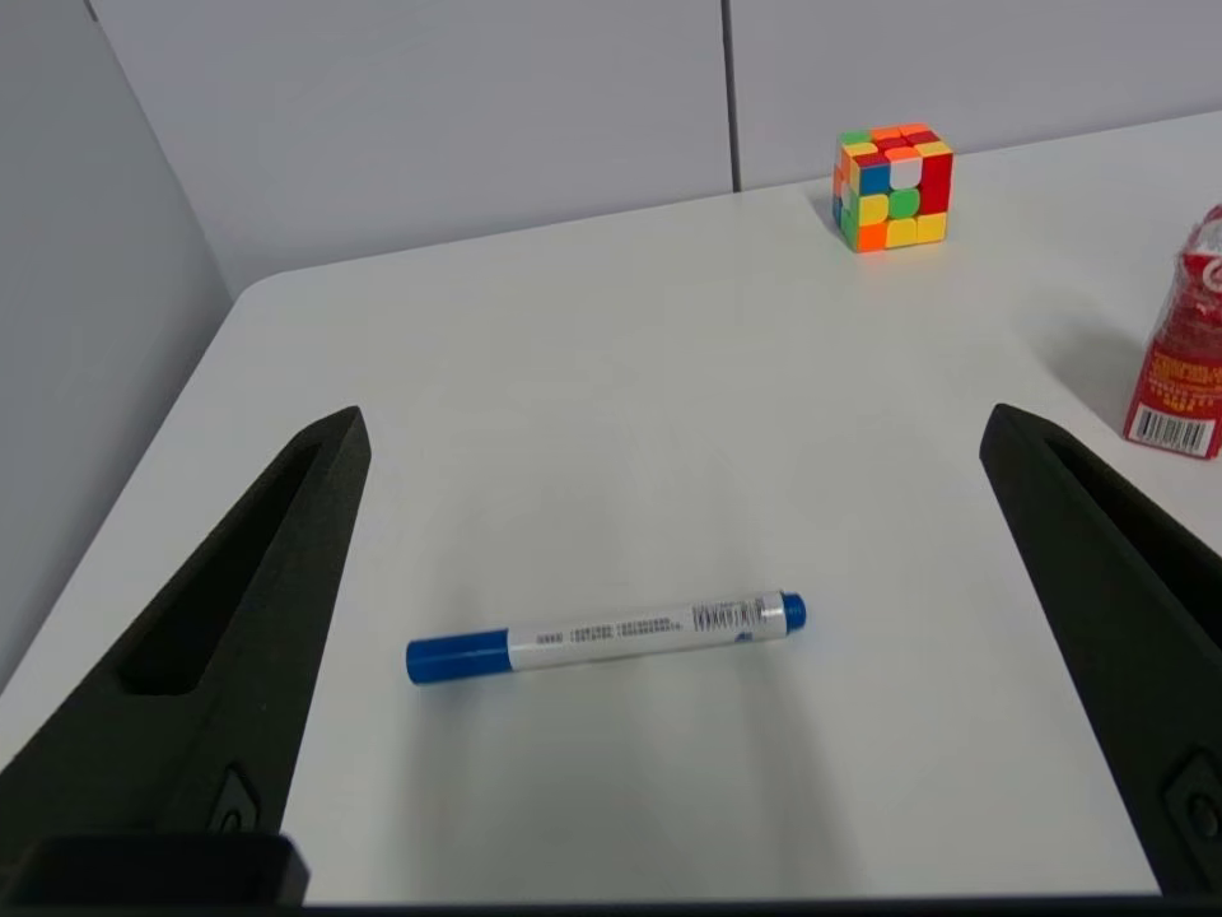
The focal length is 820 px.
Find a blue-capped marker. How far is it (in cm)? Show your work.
Position in the image: (606, 633)
Opposite edges: (405, 662), (806, 611)
Size in pixels = sqrt((806 - 405)^2 + (662 - 611)^2) = 404 px
Actual size: about 14.5 cm
Depth = focal length * actual size / size in pixels = 820 * 14.5 / 404 = 29.4 cm
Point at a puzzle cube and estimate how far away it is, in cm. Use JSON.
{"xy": [895, 186], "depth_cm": 48.2}
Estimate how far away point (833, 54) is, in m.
0.561
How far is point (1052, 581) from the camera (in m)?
0.106
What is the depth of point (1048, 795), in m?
0.239
